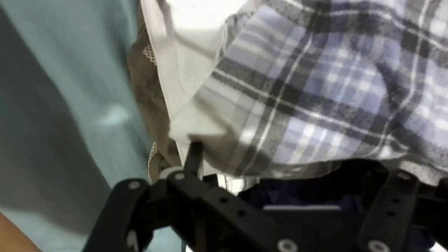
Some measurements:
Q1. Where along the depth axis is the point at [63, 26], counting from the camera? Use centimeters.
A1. 19.8cm.

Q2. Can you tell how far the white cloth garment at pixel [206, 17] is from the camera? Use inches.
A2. 7.3in.

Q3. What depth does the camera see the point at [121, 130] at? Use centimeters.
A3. 25.1cm.

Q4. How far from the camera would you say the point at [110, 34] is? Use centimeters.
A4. 21.1cm.

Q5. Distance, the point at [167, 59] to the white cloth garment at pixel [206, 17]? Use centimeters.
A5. 4.6cm.

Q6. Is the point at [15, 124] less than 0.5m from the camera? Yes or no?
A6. Yes.

